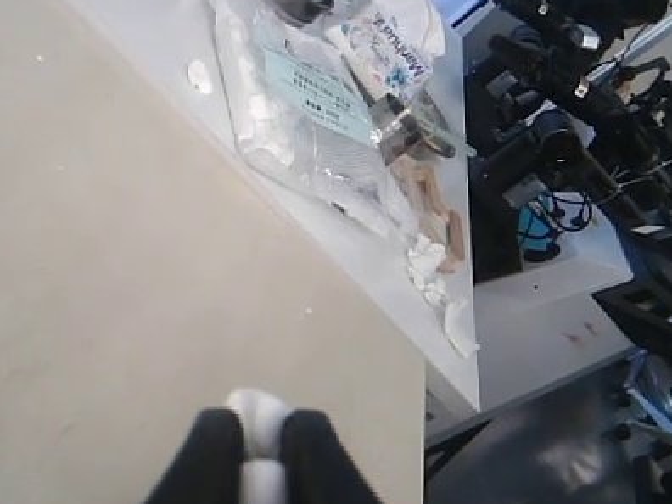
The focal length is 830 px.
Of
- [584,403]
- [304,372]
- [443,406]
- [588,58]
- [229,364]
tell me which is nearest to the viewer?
[229,364]

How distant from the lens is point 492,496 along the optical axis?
8.715ft

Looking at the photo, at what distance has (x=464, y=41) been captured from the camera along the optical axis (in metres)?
2.054

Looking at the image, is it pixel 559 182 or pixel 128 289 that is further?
pixel 559 182

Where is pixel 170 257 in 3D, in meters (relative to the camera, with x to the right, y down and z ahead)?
(-0.122, 0.004, 0.609)

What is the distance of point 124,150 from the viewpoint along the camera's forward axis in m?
0.645

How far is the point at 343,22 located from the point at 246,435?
1.014 m

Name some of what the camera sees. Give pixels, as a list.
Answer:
- clear bag (301,99)

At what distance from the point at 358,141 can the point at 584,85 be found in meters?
0.565

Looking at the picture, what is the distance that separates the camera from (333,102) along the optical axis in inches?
35.50

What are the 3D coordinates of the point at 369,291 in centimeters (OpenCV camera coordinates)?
(3.2, 3.9, 83.3)

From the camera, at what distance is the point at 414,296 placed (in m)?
0.911

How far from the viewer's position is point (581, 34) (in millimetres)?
1313

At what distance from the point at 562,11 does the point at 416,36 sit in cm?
81.8

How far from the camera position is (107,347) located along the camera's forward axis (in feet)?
1.647

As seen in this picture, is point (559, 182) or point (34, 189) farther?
point (559, 182)

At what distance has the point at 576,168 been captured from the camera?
1391 mm

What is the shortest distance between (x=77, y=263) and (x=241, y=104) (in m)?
0.332
